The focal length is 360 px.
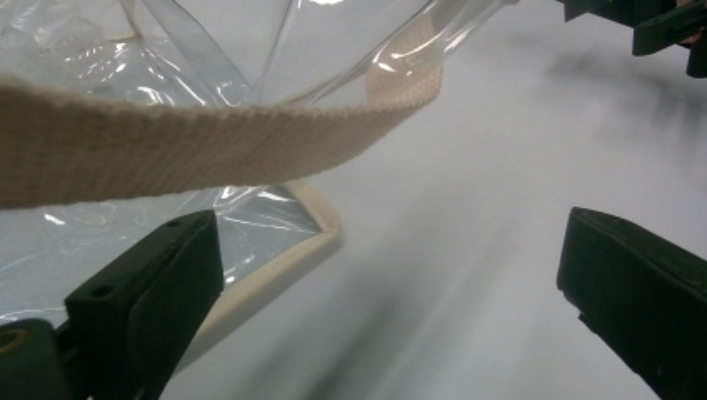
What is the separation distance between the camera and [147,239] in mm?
74

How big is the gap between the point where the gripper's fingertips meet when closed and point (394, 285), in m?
0.064

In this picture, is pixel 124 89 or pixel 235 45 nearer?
pixel 124 89

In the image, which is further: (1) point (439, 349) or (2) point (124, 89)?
(2) point (124, 89)

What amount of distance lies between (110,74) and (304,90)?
130mm

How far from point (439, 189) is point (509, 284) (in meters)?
0.066

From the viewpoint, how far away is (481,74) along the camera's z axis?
12.58 inches

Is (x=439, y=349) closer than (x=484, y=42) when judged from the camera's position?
Yes

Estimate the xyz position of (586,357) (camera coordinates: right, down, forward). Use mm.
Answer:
(104, 70, 160)

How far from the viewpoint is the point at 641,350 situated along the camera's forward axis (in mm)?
67

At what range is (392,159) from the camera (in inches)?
8.95

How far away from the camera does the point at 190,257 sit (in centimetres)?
7.5

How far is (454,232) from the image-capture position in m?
0.195

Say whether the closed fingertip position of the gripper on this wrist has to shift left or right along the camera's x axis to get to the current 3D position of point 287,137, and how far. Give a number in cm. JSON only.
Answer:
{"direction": "left", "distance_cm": 2.0}

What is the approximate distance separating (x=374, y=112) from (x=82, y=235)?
15.9 centimetres

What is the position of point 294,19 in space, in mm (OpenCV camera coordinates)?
(-57, -173, 343)

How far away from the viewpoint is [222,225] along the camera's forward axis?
172 mm

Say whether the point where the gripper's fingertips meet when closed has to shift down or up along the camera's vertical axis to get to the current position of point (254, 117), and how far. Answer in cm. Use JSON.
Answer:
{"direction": "up", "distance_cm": 1.8}

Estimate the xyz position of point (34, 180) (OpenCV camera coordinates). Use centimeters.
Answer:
(-3.5, -0.2, 4.0)

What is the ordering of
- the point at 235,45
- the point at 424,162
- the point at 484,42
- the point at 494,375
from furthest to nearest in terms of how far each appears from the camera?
the point at 484,42 > the point at 235,45 > the point at 424,162 > the point at 494,375

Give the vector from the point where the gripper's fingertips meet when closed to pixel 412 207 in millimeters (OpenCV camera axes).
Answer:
(23, -4, 89)

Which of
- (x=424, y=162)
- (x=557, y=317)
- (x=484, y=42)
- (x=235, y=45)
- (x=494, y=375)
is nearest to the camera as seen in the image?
(x=494, y=375)

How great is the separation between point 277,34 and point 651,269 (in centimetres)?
32.2

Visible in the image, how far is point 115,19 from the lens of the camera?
0.293 meters

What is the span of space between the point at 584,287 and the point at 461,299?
0.095m

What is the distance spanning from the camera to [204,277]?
81 mm

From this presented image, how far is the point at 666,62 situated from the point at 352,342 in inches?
19.21
